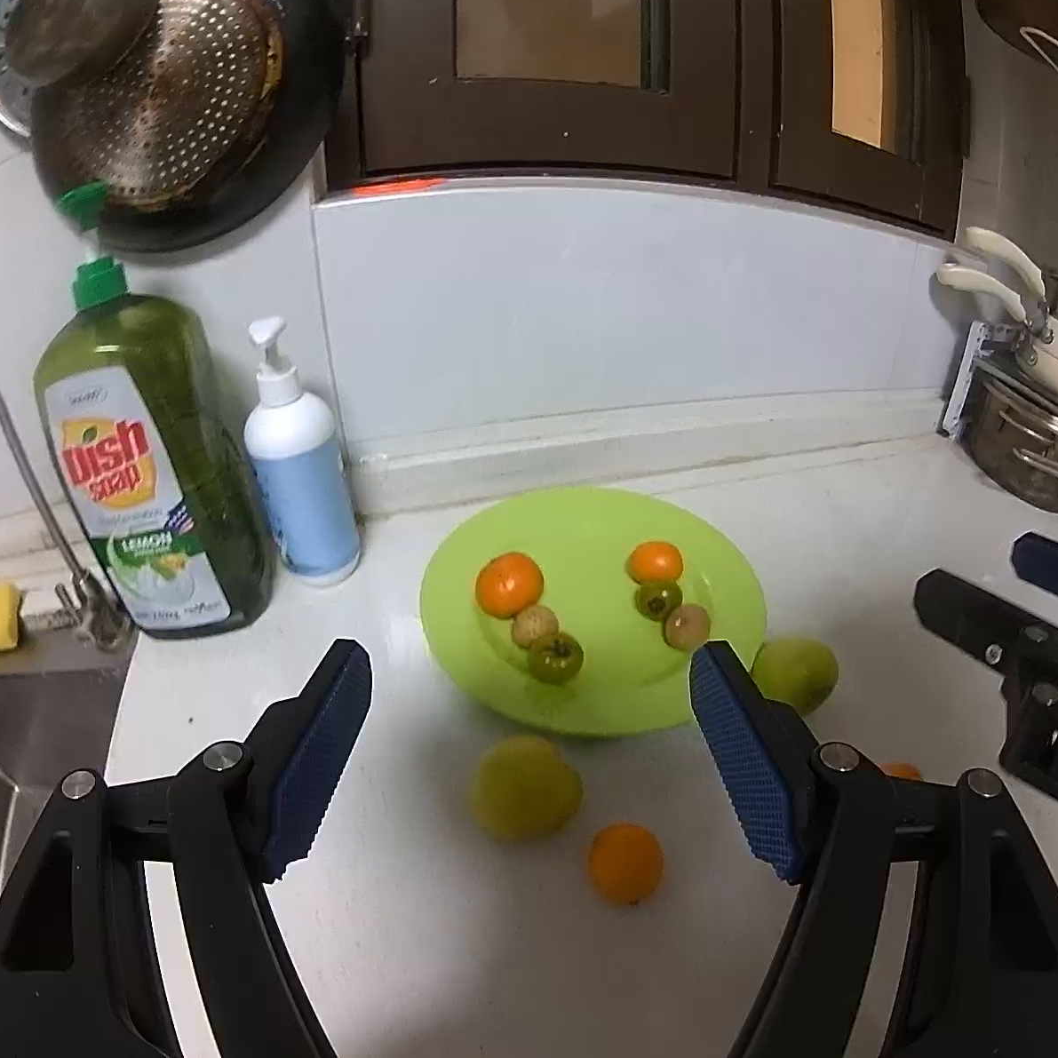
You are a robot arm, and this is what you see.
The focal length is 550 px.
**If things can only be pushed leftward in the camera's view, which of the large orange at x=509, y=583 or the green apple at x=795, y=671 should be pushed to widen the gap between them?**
The large orange.

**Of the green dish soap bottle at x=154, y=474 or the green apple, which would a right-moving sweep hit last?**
The green apple.

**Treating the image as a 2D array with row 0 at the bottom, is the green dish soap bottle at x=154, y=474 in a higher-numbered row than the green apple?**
Yes.

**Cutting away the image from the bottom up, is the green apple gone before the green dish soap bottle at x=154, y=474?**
Yes.

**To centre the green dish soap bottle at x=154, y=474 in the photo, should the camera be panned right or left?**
Left.

